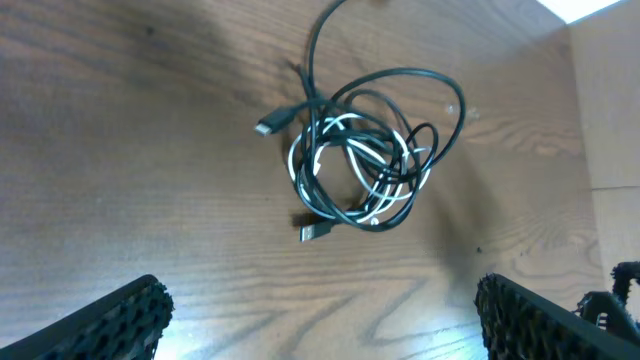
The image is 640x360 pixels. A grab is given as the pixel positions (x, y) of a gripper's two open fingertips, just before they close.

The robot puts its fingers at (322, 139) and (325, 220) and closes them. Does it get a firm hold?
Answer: No

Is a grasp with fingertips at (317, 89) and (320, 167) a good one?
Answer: Yes

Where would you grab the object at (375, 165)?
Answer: [[330, 165], [332, 97]]

